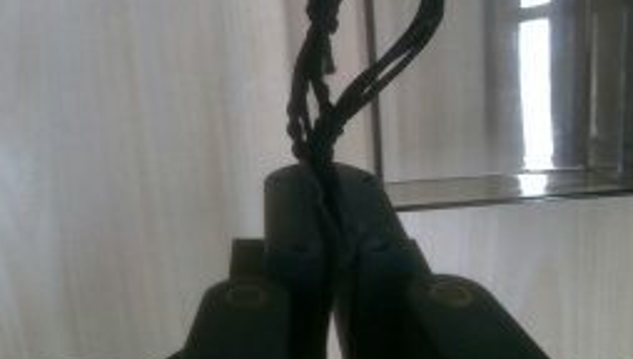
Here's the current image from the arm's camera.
Q: Which one is less deep in the scene, the spot at pixel [372, 292] or the spot at pixel [245, 68]?
A: the spot at pixel [372, 292]
Q: is the drawer wall near [539, 48] closer than 30 cm to the camera
Answer yes or no.
A: yes
Q: I want to know how far the spot at pixel [380, 155] is from the camera.
A: about 20.1 cm
Q: Measure how far the spot at pixel [380, 155] and the spot at pixel [215, 138] are from each other.
A: about 6.0 cm
